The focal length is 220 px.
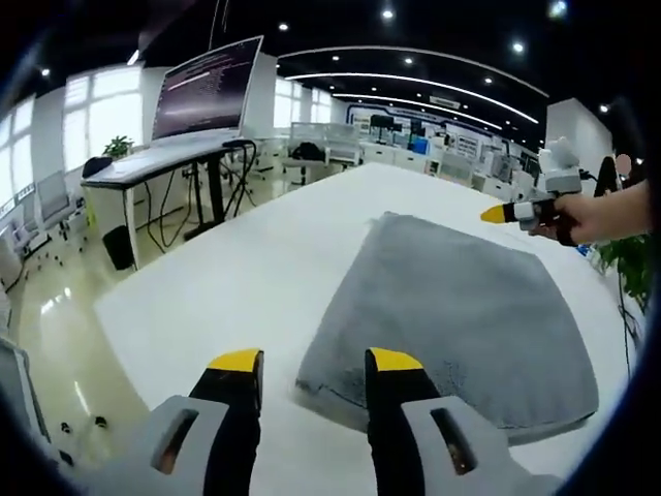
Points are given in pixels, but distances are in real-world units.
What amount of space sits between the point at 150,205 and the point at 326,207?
2.79 m

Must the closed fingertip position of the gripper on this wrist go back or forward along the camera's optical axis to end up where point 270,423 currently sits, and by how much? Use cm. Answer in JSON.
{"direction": "back", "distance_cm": 2.5}

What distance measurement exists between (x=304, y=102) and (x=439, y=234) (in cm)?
642.7

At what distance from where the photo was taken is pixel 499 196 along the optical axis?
202.8 cm

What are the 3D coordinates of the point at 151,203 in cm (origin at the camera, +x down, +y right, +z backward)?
(-60.3, -218.0, -206.5)

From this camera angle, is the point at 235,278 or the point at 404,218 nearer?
the point at 235,278

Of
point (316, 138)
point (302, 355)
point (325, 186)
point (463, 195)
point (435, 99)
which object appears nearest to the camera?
point (302, 355)

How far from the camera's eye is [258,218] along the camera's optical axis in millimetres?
342

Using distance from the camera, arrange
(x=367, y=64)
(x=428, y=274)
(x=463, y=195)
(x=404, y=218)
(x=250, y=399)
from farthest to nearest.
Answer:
(x=367, y=64) → (x=463, y=195) → (x=404, y=218) → (x=428, y=274) → (x=250, y=399)

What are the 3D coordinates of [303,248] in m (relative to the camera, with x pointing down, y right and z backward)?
(-0.003, -0.027, -0.271)

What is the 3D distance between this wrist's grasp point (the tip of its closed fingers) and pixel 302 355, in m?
0.04

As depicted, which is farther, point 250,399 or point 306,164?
point 306,164

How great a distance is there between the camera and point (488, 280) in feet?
0.78

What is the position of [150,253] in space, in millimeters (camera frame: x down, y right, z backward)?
(24, -1658, -1595)

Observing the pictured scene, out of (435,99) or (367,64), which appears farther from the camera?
(435,99)

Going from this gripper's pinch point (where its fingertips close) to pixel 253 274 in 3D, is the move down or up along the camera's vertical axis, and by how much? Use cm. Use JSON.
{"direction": "up", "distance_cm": 2.6}

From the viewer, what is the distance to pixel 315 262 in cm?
24.8

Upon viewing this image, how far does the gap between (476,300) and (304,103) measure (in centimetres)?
657.0

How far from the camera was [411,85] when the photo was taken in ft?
14.10

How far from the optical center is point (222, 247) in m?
0.26

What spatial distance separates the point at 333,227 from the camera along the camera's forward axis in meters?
0.33

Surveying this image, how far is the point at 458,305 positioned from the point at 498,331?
2.24 inches

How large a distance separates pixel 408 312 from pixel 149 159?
438 millimetres

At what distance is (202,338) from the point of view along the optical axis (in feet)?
0.48

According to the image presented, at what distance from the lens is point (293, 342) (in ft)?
0.51

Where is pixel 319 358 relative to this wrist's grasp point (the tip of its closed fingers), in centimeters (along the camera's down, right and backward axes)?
(2.6, -0.1, -2.1)

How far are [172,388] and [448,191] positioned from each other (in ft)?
2.85
